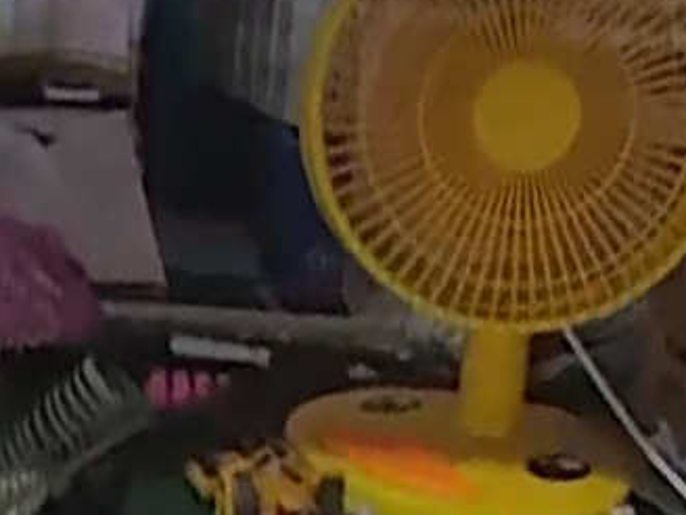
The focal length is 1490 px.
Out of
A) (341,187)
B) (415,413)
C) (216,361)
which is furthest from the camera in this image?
(216,361)

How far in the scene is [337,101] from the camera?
0.70m

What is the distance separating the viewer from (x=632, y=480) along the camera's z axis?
81.7 centimetres

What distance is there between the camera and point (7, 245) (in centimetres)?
99.6

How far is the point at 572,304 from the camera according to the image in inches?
30.28

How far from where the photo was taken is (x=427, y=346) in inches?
41.04

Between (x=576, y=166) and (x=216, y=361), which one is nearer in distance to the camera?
(x=576, y=166)

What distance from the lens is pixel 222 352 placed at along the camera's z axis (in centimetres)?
101.5

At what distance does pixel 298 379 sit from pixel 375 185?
0.33m

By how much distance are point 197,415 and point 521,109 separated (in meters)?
0.28

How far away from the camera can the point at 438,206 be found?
2.515 ft

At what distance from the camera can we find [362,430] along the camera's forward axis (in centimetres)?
85.0

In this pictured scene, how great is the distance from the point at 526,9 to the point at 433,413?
0.26 meters

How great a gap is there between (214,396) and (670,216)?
304 mm

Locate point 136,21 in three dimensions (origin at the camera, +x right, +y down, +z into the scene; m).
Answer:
(-0.337, -0.385, 2.412)

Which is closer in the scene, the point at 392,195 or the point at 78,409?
the point at 78,409

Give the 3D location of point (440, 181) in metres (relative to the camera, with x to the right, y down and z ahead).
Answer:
(0.050, -0.039, 0.760)

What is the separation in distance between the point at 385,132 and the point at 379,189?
33mm

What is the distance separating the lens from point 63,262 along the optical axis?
106.0cm

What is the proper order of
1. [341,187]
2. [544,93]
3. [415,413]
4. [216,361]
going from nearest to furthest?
[341,187] → [544,93] → [415,413] → [216,361]

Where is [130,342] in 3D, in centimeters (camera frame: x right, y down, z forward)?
(-14.4, 5.7, 100.4)

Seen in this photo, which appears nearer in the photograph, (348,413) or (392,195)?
(392,195)

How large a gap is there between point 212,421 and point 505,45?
1.008ft
